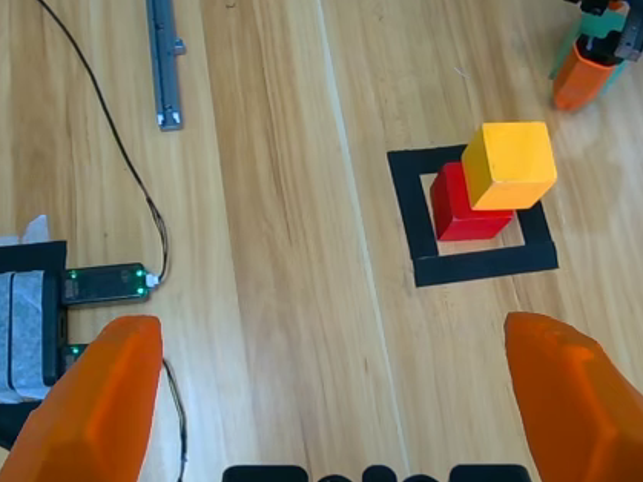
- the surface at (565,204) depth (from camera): 436 mm
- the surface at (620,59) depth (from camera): 408 mm
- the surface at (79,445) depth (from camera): 94 mm
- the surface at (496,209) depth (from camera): 381 mm
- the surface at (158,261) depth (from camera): 402 mm
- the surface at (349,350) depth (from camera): 389 mm
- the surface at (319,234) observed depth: 416 mm
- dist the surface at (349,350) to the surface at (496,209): 129 mm
